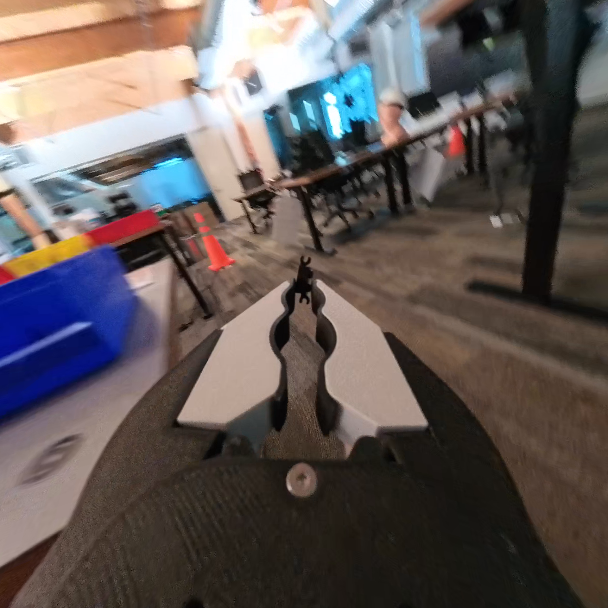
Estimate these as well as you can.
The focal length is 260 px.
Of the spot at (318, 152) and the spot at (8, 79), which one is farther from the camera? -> The more distant is the spot at (8, 79).
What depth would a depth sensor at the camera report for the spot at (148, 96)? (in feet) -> The depth is 16.2ft.
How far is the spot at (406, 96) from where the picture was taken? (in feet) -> About 8.6ft from the camera.
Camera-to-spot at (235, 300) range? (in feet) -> Looks like 7.3ft.
